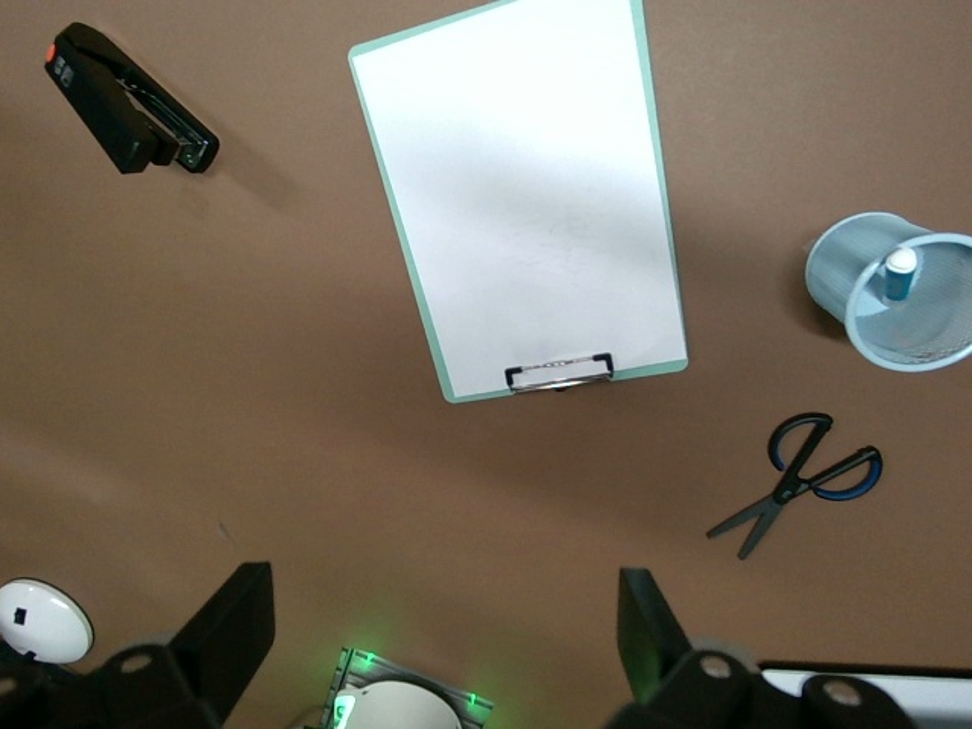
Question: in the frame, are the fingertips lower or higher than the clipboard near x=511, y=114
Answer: In the frame, the fingertips appear lower than the clipboard near x=511, y=114.

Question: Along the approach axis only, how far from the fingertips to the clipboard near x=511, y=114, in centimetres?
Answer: Around 31.9cm to go.

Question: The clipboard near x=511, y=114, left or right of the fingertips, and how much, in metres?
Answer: Around 0.030m right.

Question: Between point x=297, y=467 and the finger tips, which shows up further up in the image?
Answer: In the image, point x=297, y=467 appears further up.

